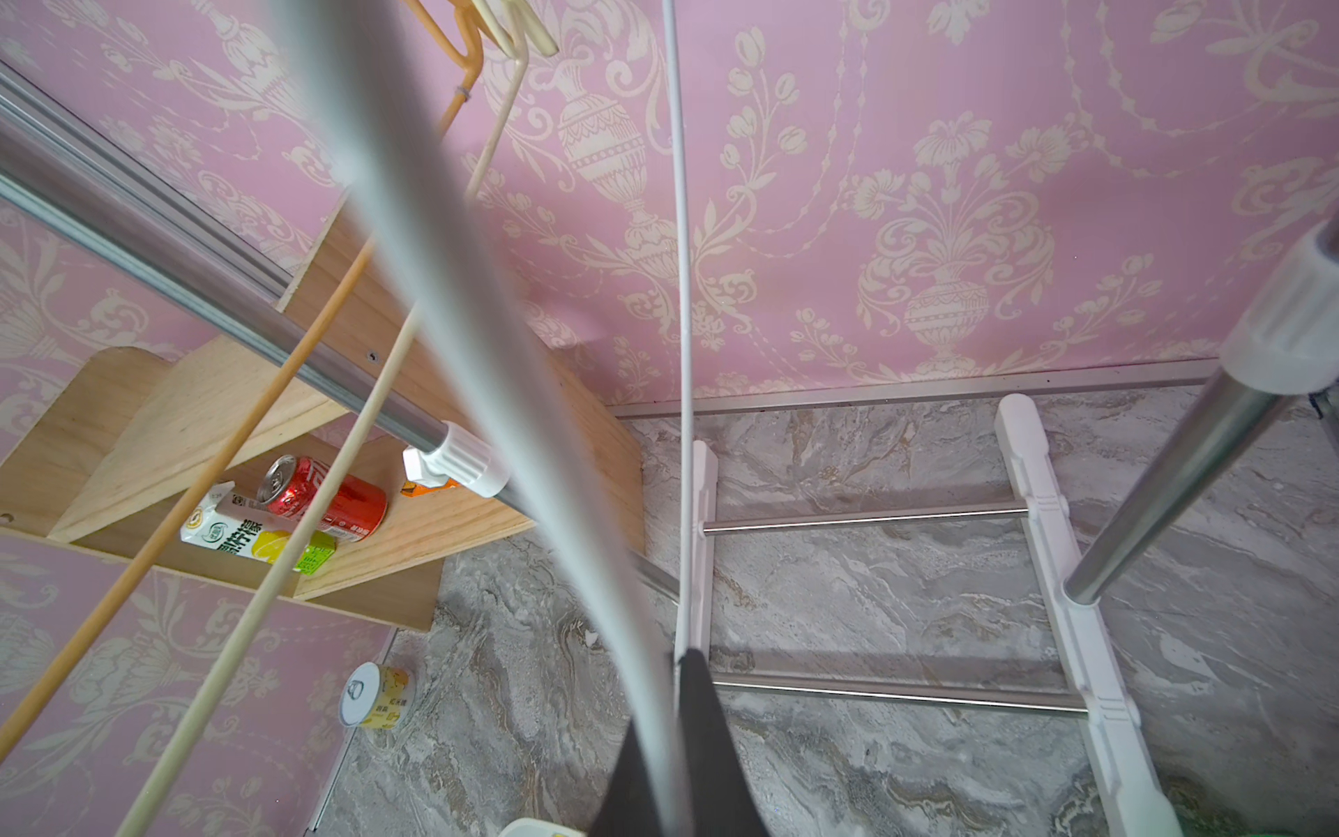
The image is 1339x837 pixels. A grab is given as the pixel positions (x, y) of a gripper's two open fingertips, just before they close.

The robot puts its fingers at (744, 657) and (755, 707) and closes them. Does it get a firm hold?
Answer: Yes

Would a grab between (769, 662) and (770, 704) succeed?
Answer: Yes

